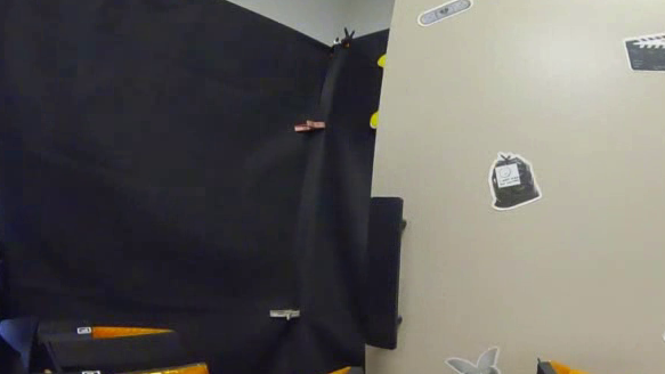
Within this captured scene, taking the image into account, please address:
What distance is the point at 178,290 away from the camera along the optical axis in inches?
37.37

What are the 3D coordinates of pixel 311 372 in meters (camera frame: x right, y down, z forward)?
(-0.099, 0.615, 0.970)

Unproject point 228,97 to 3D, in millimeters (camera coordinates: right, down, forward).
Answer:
(-368, -337, 1183)

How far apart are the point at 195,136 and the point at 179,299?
1.779 ft

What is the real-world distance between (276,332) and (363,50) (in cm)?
113.5

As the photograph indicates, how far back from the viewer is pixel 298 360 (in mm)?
999

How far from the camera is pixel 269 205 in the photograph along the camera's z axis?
1145mm

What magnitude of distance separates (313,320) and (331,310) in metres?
0.07

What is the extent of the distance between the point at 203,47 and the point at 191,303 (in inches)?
37.00

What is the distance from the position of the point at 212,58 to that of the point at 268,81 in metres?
0.23

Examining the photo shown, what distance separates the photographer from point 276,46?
1.32 meters

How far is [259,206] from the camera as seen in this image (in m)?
1.13

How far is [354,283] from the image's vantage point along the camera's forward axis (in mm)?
1022

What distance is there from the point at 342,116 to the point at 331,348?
841 millimetres

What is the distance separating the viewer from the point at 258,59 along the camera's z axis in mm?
1274

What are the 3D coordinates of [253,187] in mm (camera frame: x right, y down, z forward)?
(-251, 0, 1140)

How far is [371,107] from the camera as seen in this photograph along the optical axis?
3.807ft

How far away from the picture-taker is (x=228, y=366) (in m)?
0.94
